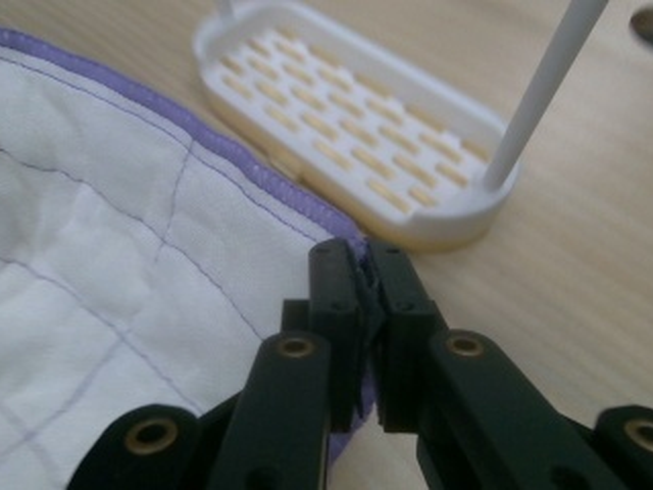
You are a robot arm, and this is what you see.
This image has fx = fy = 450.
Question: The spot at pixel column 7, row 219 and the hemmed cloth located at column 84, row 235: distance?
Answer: Somewhere around 0.034 metres.

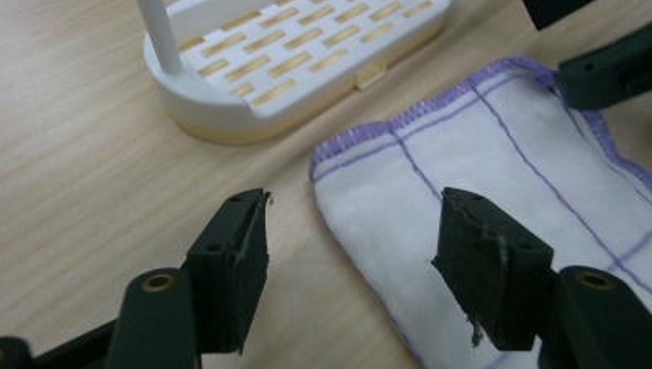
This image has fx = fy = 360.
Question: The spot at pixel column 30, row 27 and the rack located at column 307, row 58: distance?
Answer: Somewhere around 0.132 metres.

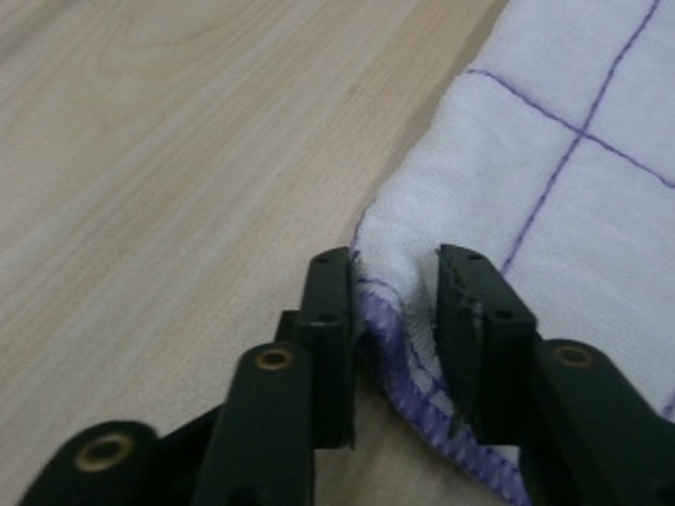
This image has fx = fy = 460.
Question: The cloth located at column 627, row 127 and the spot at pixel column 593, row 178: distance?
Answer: Somewhere around 0.035 metres.

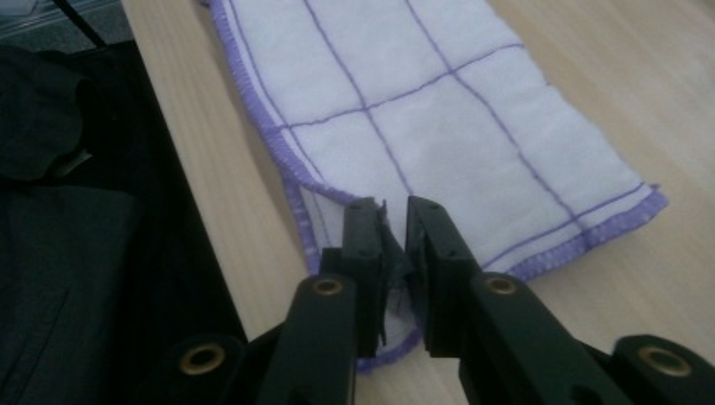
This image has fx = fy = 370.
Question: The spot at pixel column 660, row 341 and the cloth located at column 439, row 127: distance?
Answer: Somewhere around 0.119 metres.

